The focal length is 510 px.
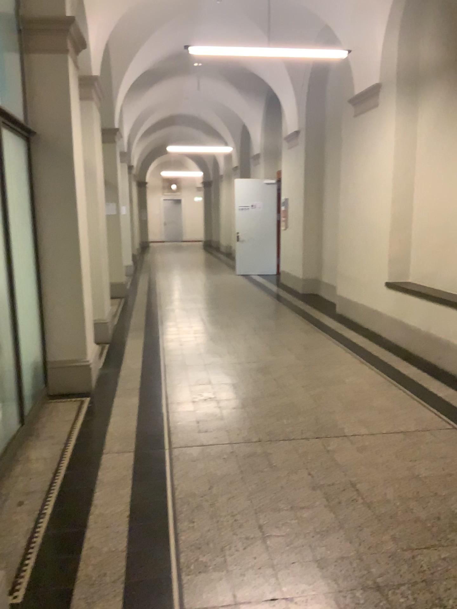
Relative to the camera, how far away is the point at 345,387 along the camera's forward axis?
173 inches

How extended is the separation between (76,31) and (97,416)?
3057 millimetres

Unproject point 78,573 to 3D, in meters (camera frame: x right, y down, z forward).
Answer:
(-0.64, 1.18, 2.19)

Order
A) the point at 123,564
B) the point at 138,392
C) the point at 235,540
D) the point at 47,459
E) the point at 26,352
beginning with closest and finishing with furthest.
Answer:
the point at 123,564, the point at 235,540, the point at 47,459, the point at 26,352, the point at 138,392

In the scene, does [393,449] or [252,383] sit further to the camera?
[252,383]

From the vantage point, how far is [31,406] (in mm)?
3793

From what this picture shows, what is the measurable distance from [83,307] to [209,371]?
1298mm

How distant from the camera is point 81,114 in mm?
4465

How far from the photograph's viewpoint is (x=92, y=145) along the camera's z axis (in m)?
4.83

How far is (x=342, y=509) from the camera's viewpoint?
2625 mm

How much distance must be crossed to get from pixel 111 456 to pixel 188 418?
28.2 inches

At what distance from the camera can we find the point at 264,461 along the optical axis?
10.3 feet

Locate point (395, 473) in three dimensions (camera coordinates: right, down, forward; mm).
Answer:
(979, 1026, 2973)

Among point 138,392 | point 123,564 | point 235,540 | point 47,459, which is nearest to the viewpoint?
point 123,564

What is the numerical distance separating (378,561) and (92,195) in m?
3.88

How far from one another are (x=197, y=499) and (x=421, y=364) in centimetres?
296

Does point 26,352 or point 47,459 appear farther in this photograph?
point 26,352

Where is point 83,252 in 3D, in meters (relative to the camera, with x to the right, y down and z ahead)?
(-1.28, -0.41, 4.53)

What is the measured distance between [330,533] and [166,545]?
0.78m

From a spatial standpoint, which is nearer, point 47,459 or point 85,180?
point 47,459

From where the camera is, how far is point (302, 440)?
3.43m

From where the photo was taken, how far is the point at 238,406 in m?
4.00

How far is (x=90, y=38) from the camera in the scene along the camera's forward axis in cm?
496
